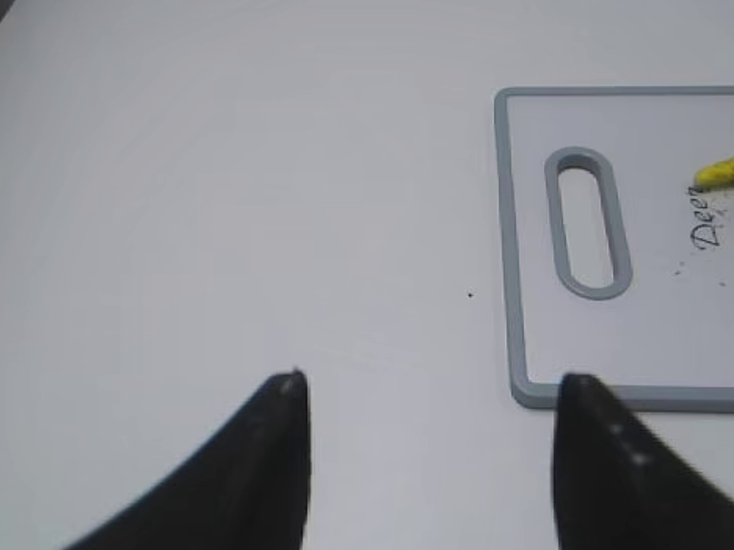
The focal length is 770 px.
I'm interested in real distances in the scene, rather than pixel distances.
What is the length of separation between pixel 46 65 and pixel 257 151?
0.192 metres

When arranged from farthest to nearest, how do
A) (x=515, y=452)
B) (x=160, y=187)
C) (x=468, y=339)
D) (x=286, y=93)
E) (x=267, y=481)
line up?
1. (x=286, y=93)
2. (x=160, y=187)
3. (x=468, y=339)
4. (x=515, y=452)
5. (x=267, y=481)

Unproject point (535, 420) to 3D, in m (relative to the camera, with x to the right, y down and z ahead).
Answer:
(0.080, 0.069, 0.366)

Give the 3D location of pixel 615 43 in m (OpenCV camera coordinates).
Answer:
(0.176, -0.164, 0.528)

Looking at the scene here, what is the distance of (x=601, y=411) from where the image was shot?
107mm

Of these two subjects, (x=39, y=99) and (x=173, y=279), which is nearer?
(x=173, y=279)

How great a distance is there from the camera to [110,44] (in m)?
0.579

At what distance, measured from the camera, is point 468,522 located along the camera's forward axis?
341 millimetres

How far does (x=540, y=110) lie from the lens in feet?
1.609

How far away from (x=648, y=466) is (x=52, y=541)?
0.065 metres

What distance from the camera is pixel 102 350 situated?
413mm

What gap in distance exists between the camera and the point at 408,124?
0.497 metres

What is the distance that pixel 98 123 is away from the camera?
524 millimetres

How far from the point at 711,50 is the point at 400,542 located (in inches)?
15.40

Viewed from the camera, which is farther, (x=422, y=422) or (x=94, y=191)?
(x=94, y=191)

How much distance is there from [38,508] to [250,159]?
230 mm

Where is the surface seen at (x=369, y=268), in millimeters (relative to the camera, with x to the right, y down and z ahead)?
(1, -4, 429)

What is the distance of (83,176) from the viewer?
1.623ft

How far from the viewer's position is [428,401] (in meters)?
0.377

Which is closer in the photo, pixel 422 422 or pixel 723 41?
pixel 422 422

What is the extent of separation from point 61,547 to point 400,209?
0.386 metres

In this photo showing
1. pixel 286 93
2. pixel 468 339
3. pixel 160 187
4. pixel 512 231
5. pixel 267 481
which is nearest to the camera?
pixel 267 481

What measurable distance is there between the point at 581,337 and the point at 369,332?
10.8 centimetres
